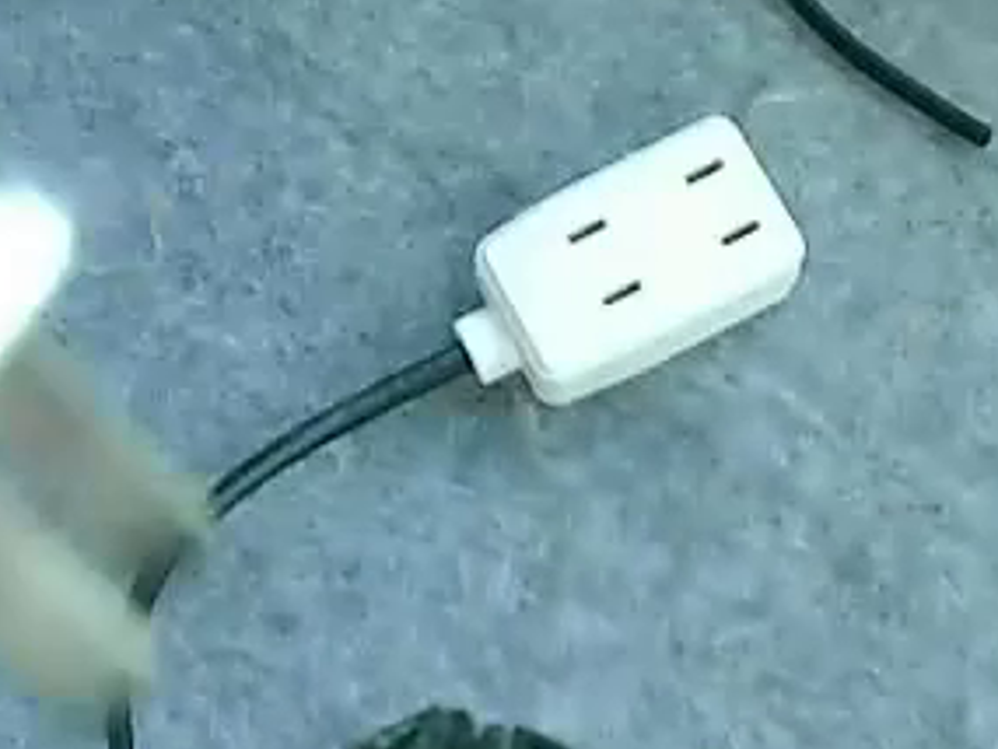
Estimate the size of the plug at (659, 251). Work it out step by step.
Physical size ≈ 5.7 cm
Endpoints: (468, 350), (776, 191)
Apparent size = √((776 - 468)² + (350 - 191)²) = 347 px
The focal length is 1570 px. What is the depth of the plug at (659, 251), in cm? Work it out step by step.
Depth = focal length × physical size / apparent size = 1570 × 5.7 / 347 = 25.8 cm
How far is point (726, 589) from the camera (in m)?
0.27
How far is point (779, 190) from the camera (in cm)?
28.0
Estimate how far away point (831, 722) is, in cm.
26.6
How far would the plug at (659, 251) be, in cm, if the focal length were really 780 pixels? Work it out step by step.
Depth = focal length × physical size / apparent size = 780 × 5.7 / 347 = 12.8 cm
